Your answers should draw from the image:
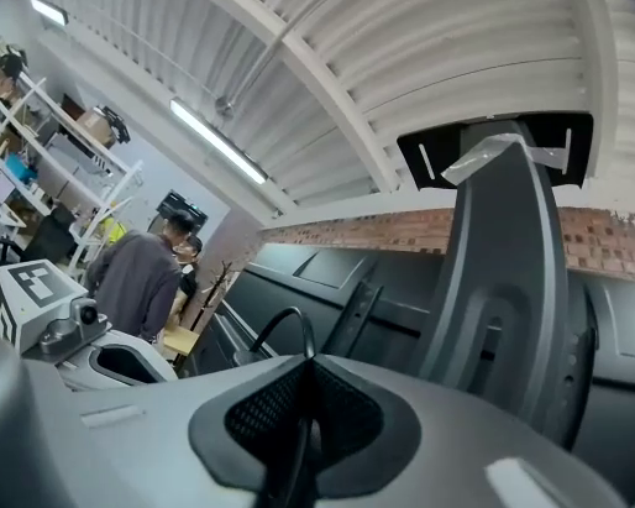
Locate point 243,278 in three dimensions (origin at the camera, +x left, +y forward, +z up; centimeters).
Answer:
(21.2, 51.2, -7.0)

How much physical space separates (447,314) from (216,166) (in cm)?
283.2

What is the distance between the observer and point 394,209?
127.9 cm

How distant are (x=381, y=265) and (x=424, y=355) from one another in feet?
0.635

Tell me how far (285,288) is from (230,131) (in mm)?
2230

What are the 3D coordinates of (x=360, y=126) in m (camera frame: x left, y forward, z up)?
(-0.281, 1.100, 0.843)

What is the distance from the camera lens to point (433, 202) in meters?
1.090

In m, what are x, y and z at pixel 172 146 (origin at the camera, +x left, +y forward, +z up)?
(1.813, 1.834, 1.387)

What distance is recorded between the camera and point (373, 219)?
133.5 centimetres

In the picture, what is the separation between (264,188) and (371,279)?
235.9cm

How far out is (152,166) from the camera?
2312 mm

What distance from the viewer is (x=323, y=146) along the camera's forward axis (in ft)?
5.062

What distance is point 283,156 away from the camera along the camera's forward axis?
73.21 inches

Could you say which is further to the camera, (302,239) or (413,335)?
(302,239)

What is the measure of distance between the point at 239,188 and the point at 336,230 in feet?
5.574

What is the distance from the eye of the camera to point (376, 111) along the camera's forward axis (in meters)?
1.073

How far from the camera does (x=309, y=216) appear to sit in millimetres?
2055

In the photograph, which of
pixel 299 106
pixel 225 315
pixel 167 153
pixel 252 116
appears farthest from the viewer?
pixel 167 153

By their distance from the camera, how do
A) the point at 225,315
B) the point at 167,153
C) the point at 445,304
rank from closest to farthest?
1. the point at 445,304
2. the point at 225,315
3. the point at 167,153

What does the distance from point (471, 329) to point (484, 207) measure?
8.5cm

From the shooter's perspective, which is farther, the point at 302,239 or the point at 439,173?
the point at 302,239

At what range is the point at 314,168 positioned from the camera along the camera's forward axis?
1.835 m

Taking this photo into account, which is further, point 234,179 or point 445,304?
point 234,179
